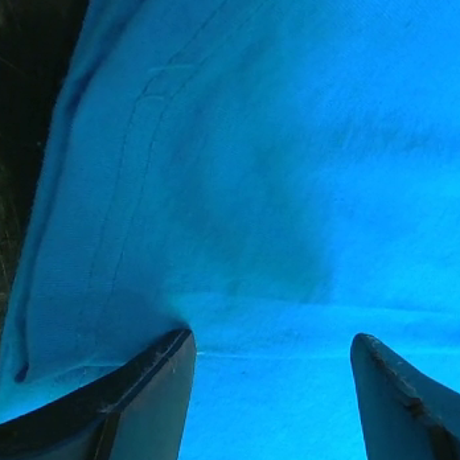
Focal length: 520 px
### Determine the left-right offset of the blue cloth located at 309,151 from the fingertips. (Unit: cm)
1.1 centimeters right

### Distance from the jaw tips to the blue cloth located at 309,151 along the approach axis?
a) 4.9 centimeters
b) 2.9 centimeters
b

